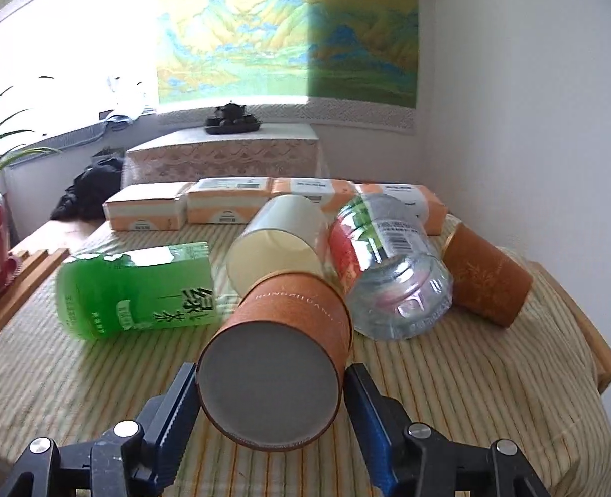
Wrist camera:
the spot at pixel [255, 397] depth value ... 9.5 centimetres.
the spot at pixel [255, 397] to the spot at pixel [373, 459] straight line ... 4.5 centimetres.
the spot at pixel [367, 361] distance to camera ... 20.2 centimetres.
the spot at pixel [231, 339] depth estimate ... 9.7 centimetres.
